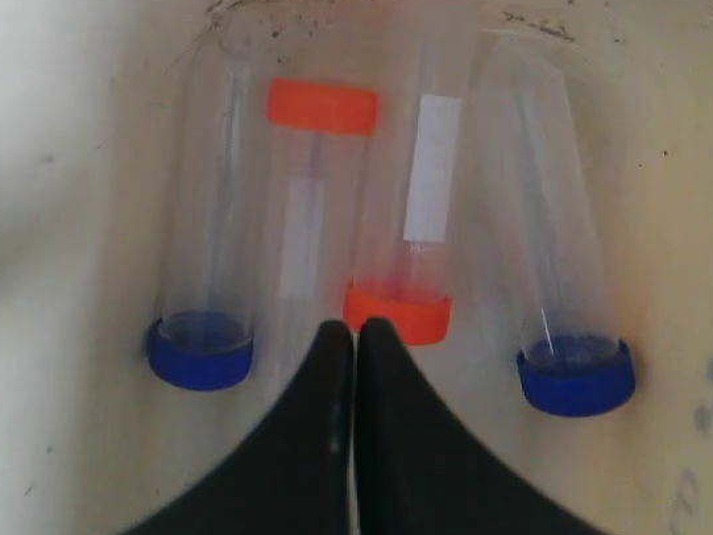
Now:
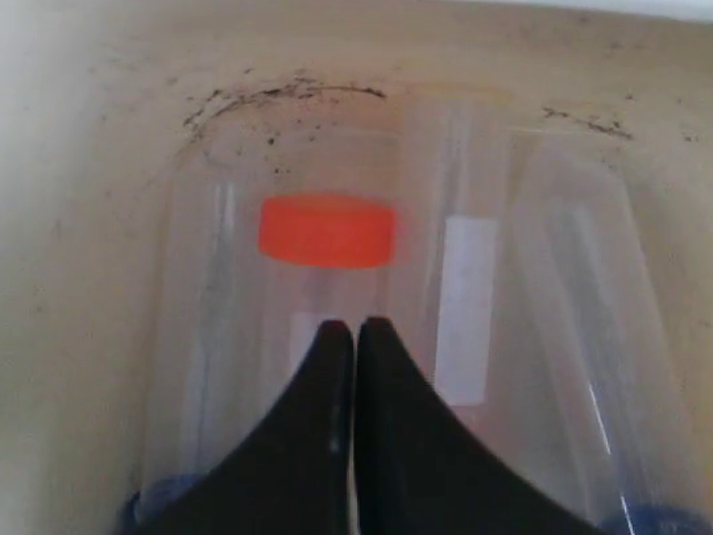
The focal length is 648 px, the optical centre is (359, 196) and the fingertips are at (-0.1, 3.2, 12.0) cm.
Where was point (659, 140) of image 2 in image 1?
[594, 42]
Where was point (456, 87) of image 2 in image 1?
out of view
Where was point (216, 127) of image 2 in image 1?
[230, 18]
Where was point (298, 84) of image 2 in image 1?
out of view
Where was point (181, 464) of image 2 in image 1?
[195, 301]
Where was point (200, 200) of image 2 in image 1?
[215, 82]
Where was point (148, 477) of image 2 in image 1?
[169, 307]
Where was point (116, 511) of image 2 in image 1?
[143, 331]
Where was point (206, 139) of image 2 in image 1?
[221, 28]
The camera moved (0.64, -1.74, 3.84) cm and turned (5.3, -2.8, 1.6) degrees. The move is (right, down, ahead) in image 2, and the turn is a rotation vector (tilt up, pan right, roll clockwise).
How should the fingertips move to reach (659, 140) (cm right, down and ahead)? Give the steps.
Same point in image 1: (594, 42)
Lens distortion: small
Corrected for the turn = (594, 42) rotated by (-5.3, 2.8, -1.6) degrees = (622, 95)
Disparity in y = 95 − 140 = -45 px
Pixels from centre = 95 − 196 = -101 px
Depth = (focal length × move down − pixels from centre × move ahead) / disparity = (648 × (-1.74) − (-101) × 3.84) / (-45) = (-1127.52 − (-387.84)) / (-45) = -739.68 / (-45) = 16.4 cm
Right of the camera = (x − centre x) × depth / focal length = (659 − 359) × 16.4 / 648 = 7.6 cm
Down from the camera = (y − centre y) × depth / focal length = (140 − 196) × 16.4 / 648 = -1.4 cm
From the fingertips = (right, down, depth) − fingertips = (7.6, -1.4, 16.4) − (-0.1, 3.2, 12.0) = (7.7, -4.6, 4.4) cm
Between the fingers? no
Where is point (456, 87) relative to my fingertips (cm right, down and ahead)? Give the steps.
Same point in image 1: out of view, so can't triangulate
Depth ≈ 16.3 cm
Right of the camera = (x − centre x) × depth / focal length = (456 − 359) × 16.3 / 648 = 2.4 cm
Down from the camera = (y − centre y) × depth / focal length = (87 − 196) × 16.3 / 648 = -2.7 cm
From the fingertips = (right, down, depth) − fingertips = (2.4, -2.7, 16.3) − (-0.1, 3.2, 12.0) = (2.5, -5.9, 4.3) cm
Between the fingers? no
